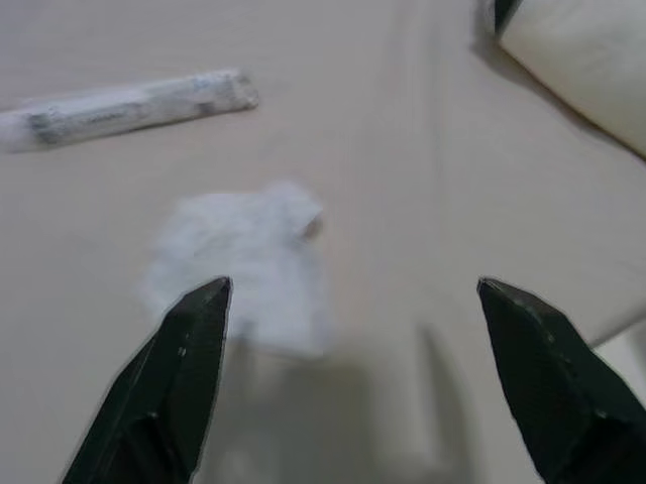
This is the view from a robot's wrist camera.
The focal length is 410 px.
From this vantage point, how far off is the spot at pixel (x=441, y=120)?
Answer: About 25.4cm
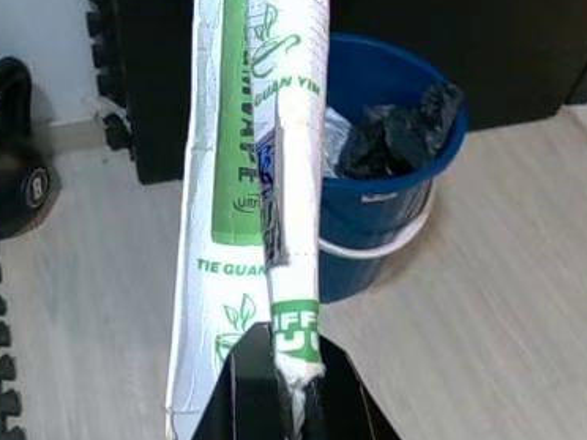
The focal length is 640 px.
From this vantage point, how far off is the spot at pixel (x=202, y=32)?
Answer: About 15.6cm
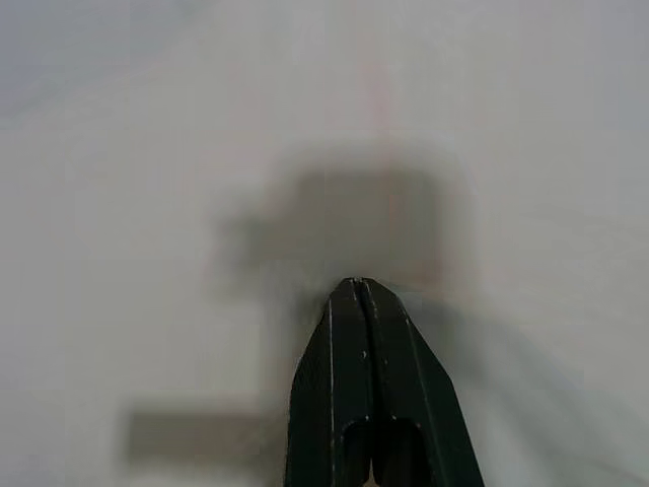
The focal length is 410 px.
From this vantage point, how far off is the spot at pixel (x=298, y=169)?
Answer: About 10.9cm
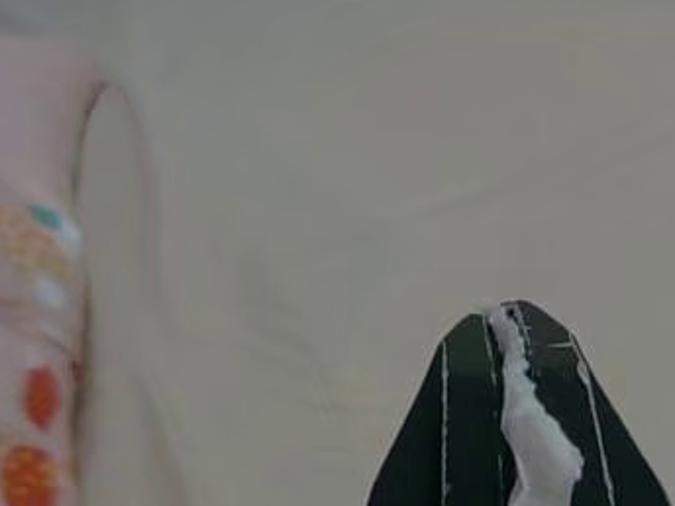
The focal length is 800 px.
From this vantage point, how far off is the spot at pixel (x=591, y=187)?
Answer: About 61.0cm
